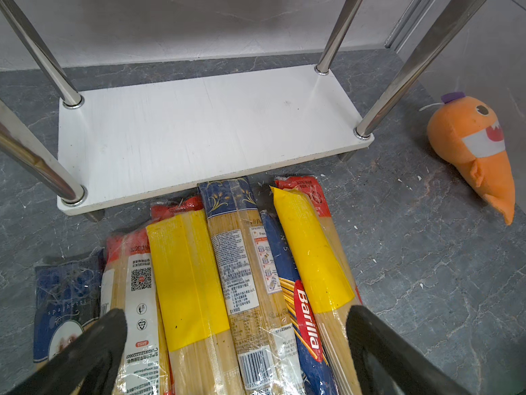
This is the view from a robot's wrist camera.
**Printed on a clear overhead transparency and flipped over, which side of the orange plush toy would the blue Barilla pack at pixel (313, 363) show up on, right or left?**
right

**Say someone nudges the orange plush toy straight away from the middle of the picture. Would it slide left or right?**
right

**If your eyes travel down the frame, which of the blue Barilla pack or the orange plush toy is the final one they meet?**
the blue Barilla pack

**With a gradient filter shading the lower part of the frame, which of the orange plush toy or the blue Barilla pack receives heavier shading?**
the blue Barilla pack

